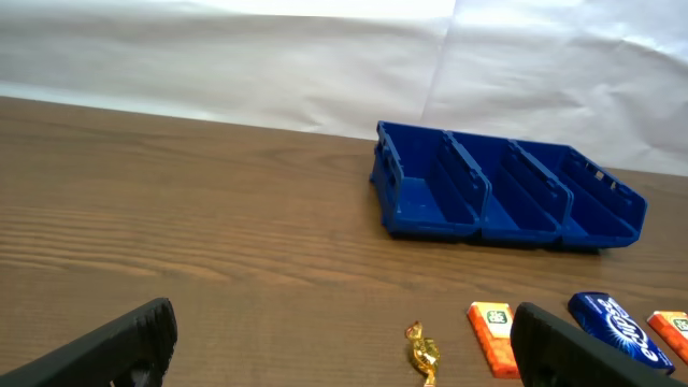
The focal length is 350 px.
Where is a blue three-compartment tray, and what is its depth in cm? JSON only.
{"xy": [469, 186], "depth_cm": 40.1}
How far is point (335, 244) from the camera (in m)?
0.373
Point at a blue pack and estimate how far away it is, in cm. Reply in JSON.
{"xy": [603, 318], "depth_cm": 30.7}
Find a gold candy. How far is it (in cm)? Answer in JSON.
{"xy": [424, 348], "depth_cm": 27.3}
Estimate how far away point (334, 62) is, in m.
0.549
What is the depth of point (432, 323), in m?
0.306
